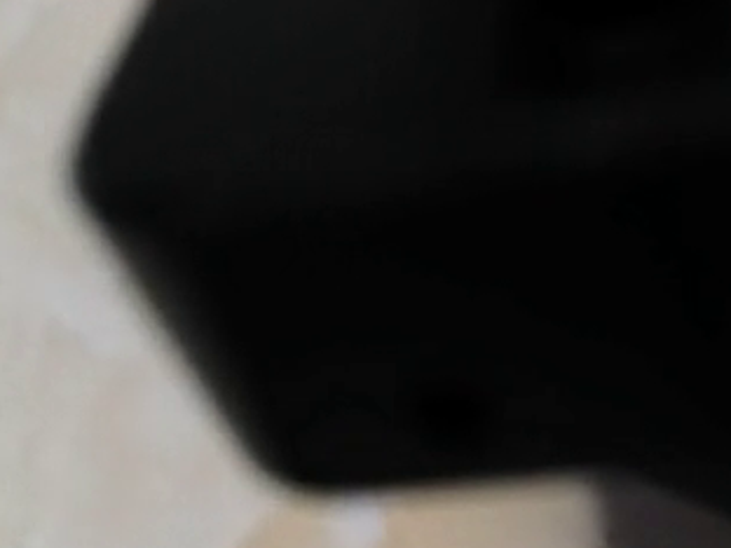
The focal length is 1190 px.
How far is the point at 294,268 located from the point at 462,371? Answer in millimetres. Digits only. 6
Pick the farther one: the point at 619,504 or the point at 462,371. point at 619,504
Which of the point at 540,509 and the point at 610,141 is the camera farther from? point at 540,509
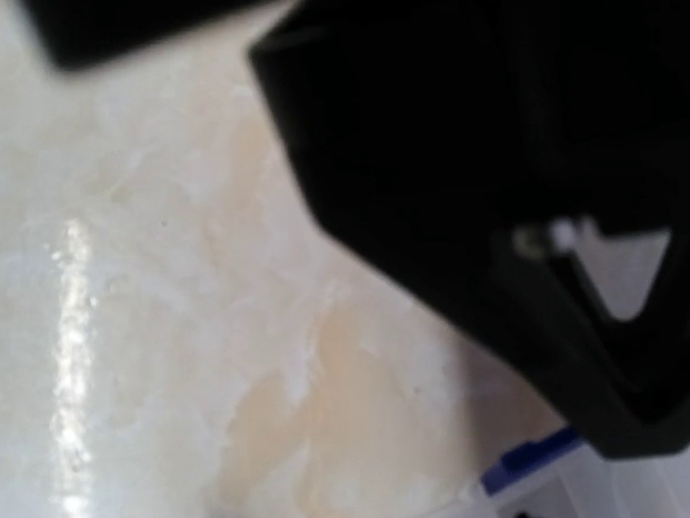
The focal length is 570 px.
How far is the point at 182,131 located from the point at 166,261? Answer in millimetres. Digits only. 38
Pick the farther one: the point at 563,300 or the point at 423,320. point at 423,320
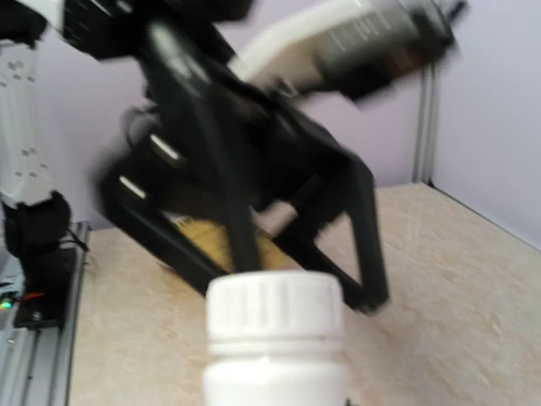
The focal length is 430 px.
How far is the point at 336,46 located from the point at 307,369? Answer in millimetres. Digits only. 129
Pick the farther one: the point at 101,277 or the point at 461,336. point at 101,277
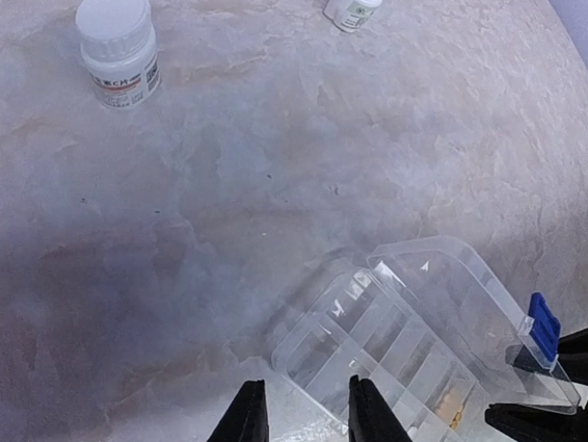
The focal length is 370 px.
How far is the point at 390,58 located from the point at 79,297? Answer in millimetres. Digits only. 238
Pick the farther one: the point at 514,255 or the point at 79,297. point at 514,255
